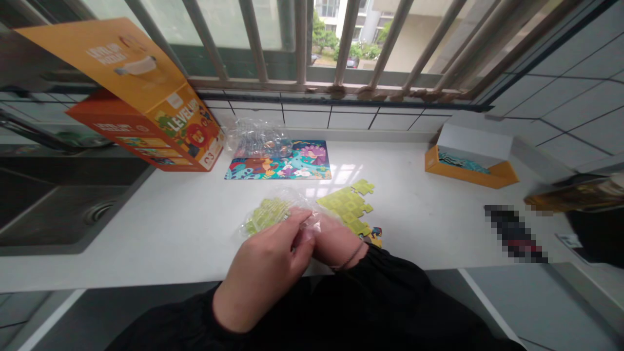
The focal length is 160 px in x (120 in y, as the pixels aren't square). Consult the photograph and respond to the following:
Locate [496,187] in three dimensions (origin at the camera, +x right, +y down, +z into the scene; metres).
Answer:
(0.560, 0.045, 0.486)

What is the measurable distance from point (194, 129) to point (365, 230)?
1.750 feet

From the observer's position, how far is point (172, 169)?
440mm

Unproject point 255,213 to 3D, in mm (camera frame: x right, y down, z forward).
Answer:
(-129, 106, 332)

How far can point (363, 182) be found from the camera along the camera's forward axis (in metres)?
0.472

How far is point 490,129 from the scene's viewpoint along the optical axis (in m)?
0.508

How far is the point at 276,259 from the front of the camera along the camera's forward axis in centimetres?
17.6

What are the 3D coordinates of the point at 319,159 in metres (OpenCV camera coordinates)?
(0.011, -0.075, 0.525)

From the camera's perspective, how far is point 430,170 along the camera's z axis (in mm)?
516

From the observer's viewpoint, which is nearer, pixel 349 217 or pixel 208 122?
pixel 349 217

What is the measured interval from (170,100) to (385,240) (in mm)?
611

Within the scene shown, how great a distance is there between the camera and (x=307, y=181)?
0.458 metres

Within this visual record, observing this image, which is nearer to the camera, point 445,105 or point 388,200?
point 388,200

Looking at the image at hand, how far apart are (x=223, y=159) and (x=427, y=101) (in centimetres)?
67.3

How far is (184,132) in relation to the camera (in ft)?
1.174

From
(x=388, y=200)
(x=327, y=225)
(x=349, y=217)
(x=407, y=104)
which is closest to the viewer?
(x=327, y=225)

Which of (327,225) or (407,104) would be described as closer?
(327,225)

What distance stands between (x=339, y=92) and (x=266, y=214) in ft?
1.507

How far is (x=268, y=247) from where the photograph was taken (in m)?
0.180

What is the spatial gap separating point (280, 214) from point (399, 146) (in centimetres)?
57.1

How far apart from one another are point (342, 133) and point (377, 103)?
0.199m

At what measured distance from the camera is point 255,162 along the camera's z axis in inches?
19.47

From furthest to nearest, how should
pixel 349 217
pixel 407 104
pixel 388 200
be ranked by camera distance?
pixel 407 104 > pixel 388 200 > pixel 349 217
